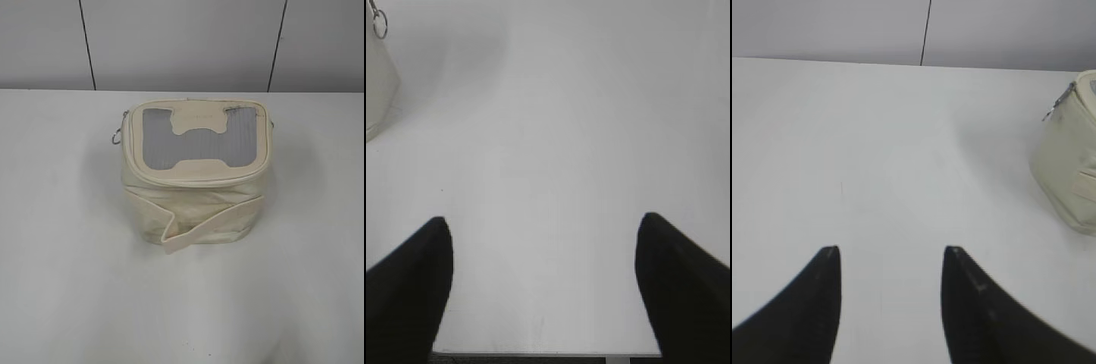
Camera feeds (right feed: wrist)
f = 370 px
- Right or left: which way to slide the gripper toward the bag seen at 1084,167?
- right
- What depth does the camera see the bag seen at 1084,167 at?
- 34.4 centimeters
